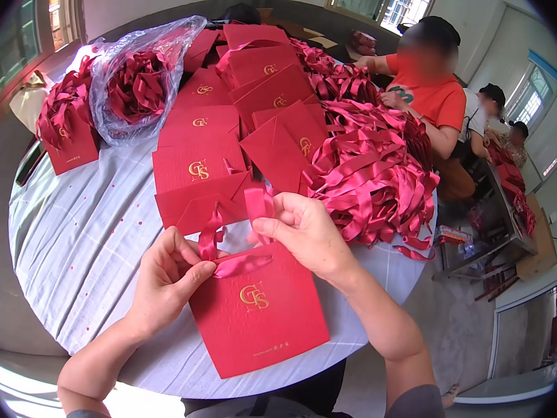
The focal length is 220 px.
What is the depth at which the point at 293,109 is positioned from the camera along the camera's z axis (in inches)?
12.90

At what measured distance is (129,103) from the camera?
349 millimetres

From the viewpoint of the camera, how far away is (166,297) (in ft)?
0.53

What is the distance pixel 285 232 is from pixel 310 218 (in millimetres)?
29

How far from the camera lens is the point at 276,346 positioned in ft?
0.68

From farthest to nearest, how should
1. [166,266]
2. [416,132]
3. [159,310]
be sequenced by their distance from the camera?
1. [416,132]
2. [166,266]
3. [159,310]

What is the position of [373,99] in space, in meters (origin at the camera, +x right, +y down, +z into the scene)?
(0.244, -0.280, 0.459)

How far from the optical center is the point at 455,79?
48.9 centimetres

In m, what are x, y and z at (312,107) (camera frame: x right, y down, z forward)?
(0.063, -0.185, 0.356)

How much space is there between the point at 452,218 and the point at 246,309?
212.2 cm

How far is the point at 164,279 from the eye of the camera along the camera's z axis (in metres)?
0.18

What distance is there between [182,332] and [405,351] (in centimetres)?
30.1

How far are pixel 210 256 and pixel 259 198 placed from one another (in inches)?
3.22

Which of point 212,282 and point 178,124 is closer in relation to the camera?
point 212,282

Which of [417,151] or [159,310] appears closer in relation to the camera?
[159,310]

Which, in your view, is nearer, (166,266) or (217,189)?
(166,266)

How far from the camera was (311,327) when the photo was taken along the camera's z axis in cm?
22.1

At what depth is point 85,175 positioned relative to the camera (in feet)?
0.98

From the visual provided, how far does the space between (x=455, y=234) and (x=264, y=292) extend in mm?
1698

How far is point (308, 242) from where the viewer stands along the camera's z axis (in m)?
0.20

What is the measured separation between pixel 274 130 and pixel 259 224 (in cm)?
15.3

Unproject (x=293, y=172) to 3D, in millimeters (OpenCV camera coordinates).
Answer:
(23, -55, 323)

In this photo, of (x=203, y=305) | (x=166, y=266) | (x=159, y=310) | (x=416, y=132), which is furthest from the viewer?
(x=416, y=132)
